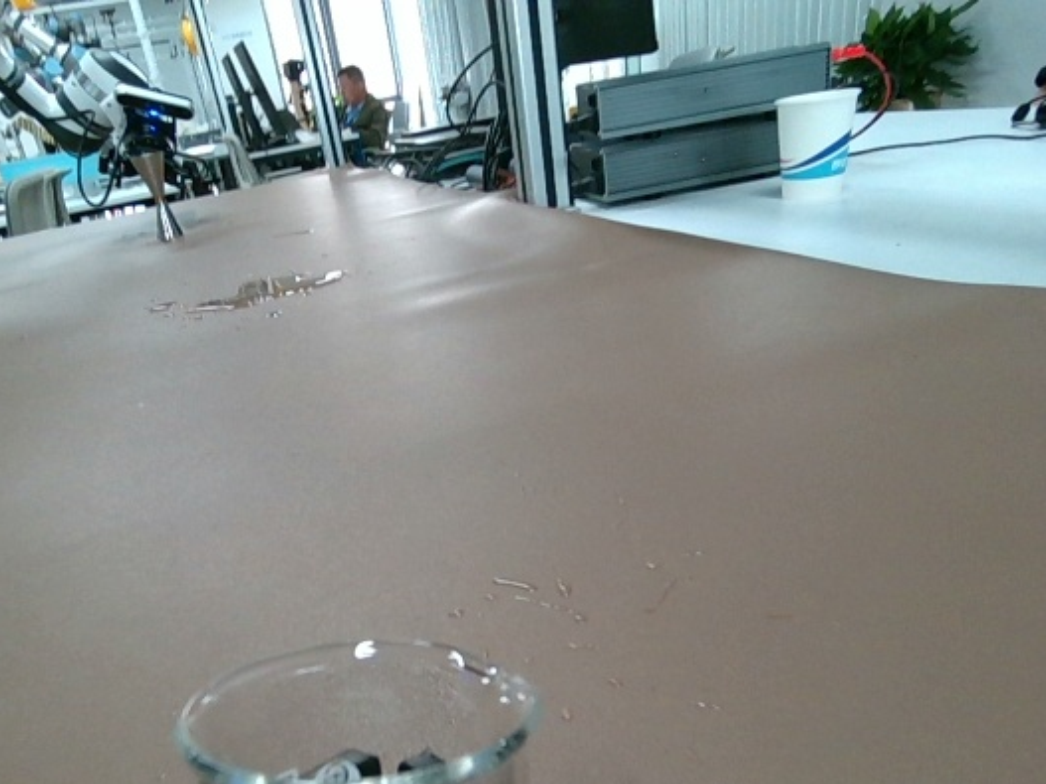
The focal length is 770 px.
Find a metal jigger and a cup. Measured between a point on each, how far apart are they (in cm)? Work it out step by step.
Metal jigger: at (149, 163), depth ≈ 92.7 cm
Cup: at (814, 120), depth ≈ 66.2 cm
Difference in the image plane ≈ 68.4 cm
Depth difference = 92.7 - 66.2 = 26.5 cm
Straight-line distance = √(difference in the image plane² + depth difference²) = √(68.4² + 26.5²) = 73.4 cm
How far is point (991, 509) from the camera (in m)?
0.226
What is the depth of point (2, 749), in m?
0.204
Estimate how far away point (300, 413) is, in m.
0.391
